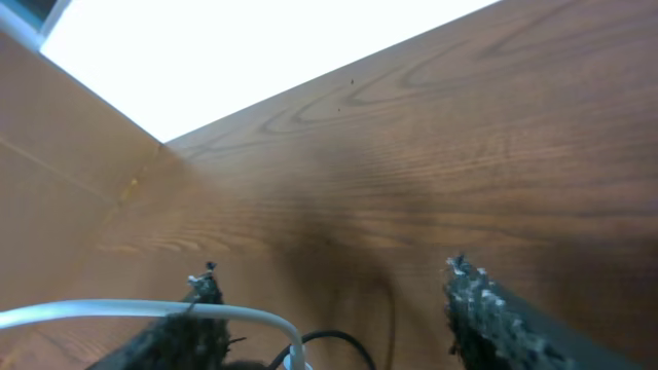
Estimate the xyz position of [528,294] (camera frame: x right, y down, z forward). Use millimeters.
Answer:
(136, 74, 221)

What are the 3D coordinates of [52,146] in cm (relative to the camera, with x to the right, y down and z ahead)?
(-64.9, -8.8, 78.4)

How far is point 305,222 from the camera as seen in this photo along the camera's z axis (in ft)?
1.30

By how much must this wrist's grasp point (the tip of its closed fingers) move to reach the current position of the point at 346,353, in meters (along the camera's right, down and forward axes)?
(0.017, 0.104, 0.177)

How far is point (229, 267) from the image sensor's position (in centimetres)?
43.5

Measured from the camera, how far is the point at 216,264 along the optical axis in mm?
455

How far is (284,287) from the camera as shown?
0.36 meters

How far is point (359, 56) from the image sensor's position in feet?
1.81

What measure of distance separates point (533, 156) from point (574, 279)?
10.7cm

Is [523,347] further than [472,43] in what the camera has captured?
No

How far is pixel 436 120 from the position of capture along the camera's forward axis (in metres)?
0.37

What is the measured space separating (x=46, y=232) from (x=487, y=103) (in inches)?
36.89

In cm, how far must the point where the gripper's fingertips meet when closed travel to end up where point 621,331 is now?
19.4

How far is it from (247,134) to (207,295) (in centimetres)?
59.2

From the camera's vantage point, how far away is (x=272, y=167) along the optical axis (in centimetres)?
52.0

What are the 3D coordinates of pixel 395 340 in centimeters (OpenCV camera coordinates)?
(5.3, 12.1, 25.5)

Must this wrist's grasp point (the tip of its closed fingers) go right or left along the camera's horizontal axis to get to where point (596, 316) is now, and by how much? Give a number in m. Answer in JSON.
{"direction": "right", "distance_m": 0.159}

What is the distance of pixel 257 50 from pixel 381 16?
0.24m

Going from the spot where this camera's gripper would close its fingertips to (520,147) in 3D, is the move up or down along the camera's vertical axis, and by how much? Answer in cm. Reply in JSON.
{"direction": "up", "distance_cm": 6.6}

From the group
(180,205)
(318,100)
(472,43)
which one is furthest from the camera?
(180,205)

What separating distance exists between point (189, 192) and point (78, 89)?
1.552 ft

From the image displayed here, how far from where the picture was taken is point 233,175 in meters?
0.58

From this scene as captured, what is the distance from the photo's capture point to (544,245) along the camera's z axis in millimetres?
232

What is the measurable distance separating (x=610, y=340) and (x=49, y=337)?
33.90 inches

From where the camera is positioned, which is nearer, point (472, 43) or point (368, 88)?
point (472, 43)

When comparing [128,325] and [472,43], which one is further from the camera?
[128,325]

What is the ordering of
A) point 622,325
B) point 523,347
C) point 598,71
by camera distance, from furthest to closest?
1. point 598,71
2. point 622,325
3. point 523,347
